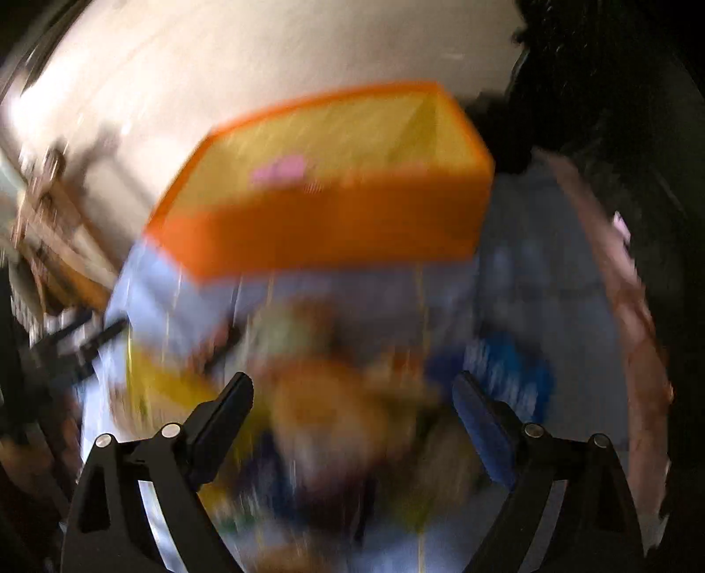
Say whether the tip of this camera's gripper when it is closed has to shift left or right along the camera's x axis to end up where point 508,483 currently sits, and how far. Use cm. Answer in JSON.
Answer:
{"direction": "right", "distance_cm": 4.4}

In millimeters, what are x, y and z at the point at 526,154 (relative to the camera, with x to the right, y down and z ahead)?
(226, -192, 266)

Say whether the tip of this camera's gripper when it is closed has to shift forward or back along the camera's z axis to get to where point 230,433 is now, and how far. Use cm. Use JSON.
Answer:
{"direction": "back", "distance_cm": 4.6}

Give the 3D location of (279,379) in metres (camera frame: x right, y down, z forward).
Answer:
(-0.046, 0.048, 0.158)

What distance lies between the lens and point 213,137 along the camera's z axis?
30.6 cm

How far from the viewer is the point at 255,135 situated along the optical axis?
1.050 ft

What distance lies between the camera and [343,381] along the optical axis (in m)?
0.158

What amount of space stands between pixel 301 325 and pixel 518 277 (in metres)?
0.209

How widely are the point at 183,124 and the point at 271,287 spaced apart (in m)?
0.348

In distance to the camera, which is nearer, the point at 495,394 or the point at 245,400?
the point at 245,400

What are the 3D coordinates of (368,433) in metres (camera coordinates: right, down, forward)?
(0.008, 0.071, 0.132)

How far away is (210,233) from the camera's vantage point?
0.209 meters

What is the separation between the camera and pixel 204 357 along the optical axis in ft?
0.805

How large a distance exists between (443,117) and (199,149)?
1.053 ft

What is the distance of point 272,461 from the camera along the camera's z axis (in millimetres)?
133

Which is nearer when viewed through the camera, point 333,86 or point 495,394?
point 495,394

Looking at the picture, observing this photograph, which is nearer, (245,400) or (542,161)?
(245,400)

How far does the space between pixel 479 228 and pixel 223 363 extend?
27.2cm

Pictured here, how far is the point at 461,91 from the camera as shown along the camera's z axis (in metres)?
0.276

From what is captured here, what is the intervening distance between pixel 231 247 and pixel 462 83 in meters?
0.365

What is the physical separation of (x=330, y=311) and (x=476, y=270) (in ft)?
0.480

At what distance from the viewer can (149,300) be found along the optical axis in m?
0.318

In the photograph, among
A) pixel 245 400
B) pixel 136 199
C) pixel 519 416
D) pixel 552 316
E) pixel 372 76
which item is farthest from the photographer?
pixel 136 199

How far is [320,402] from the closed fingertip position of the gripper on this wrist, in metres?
0.031

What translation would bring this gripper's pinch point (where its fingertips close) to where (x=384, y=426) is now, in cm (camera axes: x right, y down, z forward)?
(1.6, 3.3, 0.9)

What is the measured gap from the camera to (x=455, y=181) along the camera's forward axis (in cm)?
15.9

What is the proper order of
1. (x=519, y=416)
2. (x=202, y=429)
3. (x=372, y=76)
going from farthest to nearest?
(x=372, y=76)
(x=519, y=416)
(x=202, y=429)
